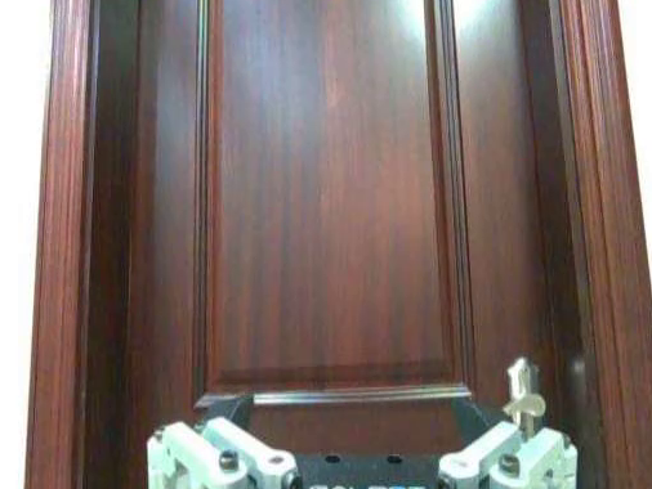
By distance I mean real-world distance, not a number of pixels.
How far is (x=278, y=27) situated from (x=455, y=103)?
12.58 inches

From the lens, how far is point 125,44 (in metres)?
0.738

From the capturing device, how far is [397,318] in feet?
2.131

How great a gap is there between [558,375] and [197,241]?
1.915 feet

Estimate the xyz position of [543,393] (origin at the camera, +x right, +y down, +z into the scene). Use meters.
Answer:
(0.318, 0.164, 0.599)

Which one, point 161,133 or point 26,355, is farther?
point 161,133

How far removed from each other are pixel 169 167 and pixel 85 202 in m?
0.145

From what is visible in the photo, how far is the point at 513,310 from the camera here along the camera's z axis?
625 millimetres

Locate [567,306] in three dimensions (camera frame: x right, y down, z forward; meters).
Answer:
(0.332, 0.064, 0.565)

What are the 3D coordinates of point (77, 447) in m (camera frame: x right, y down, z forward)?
(-0.355, 0.218, 0.592)

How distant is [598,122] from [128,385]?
756 mm

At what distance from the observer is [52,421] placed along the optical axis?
59.6cm

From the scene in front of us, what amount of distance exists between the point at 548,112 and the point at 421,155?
18.7cm

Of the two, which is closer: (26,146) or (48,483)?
(48,483)

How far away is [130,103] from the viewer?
2.436ft

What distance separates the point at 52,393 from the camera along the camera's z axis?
0.602m

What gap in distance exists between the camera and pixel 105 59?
0.689 m

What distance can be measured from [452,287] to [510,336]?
101mm

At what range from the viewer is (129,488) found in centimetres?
66.6

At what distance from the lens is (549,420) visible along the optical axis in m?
0.589

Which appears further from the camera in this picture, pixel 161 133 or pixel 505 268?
pixel 161 133
